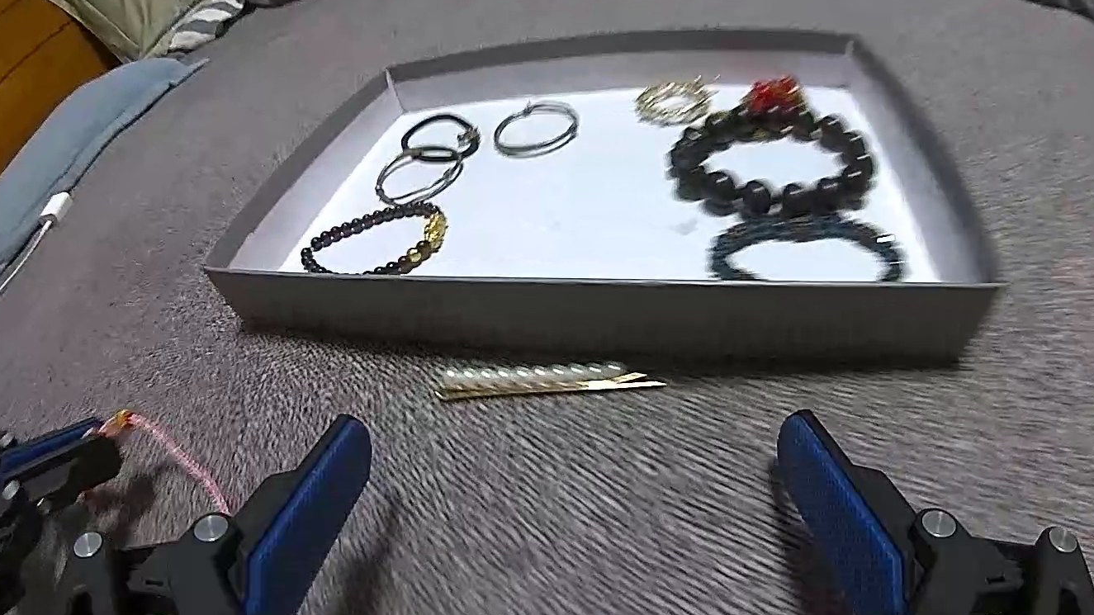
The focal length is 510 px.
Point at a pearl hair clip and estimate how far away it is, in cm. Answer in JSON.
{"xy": [545, 378], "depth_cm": 15.2}
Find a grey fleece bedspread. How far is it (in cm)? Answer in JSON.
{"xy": [564, 605], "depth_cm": 10.5}
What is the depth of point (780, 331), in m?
0.133
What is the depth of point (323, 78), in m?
0.408
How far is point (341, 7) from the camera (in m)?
0.612
